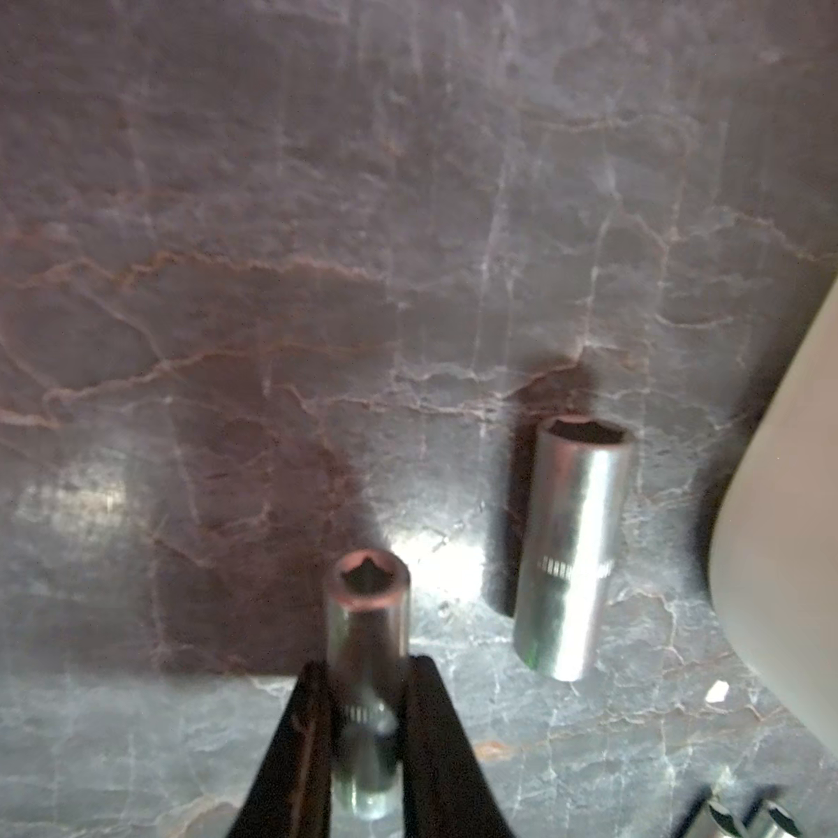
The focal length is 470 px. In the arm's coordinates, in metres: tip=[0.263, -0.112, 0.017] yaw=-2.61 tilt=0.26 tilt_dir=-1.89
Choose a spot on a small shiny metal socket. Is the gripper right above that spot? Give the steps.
Small shiny metal socket: at (584, 449)
Where the gripper would land: (368, 681)
Error right in the picture ≈ 0.037 m
Error up in the picture ≈ 0.047 m
Picture right, in the arm's axes = (cos(yaw), sin(yaw)) = (cos(-2.61), sin(-2.61)) = (-0.862, -0.507)
Picture up, in the arm's axes = (-sin(yaw), cos(yaw)) = (0.507, -0.862)
Move = error right × picture right + error up × picture up = 0.037 × (-0.862, -0.507) + 0.047 × (0.507, -0.862) = (-0.008, -0.059) m
Goal = tip + move = (0.263, -0.112) + (-0.008, -0.059) = (0.255, -0.171) m
Length of the move = √((-0.008)² + (-0.059)²) = 0.060 m
Lined up (within 0.02 m)? 0.060 ≥ 0.02, so no
